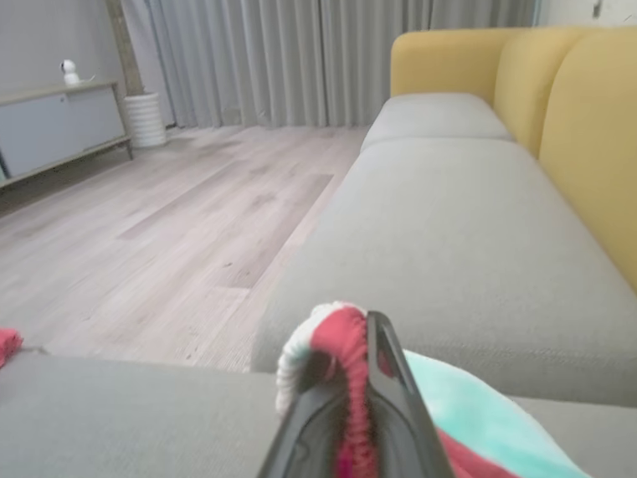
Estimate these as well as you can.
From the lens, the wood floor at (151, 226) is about 1.87 m away.
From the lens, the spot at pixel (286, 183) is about 2.28 m away.
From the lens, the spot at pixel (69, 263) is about 1.60 m away.
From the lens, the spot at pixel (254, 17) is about 3.51 m away.
